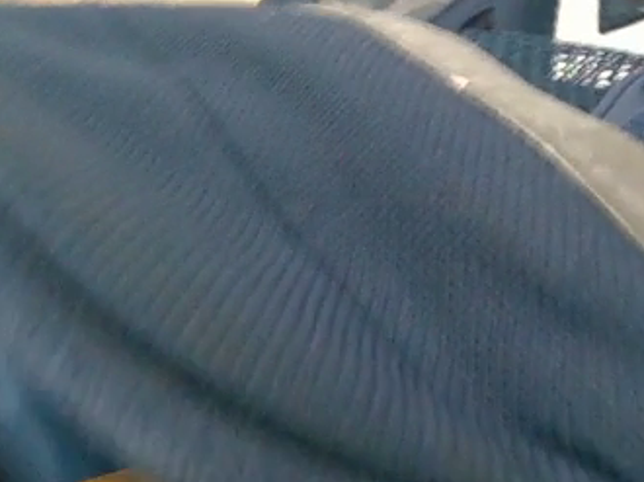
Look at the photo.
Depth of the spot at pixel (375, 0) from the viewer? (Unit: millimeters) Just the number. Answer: 255
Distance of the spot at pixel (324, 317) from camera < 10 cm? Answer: yep
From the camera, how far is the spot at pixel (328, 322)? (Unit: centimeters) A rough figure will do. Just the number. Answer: 7
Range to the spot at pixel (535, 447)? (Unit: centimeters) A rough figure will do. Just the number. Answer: 6
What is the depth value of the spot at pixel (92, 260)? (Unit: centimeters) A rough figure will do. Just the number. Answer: 7
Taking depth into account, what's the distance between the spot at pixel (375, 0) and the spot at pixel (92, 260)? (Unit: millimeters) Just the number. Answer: 207
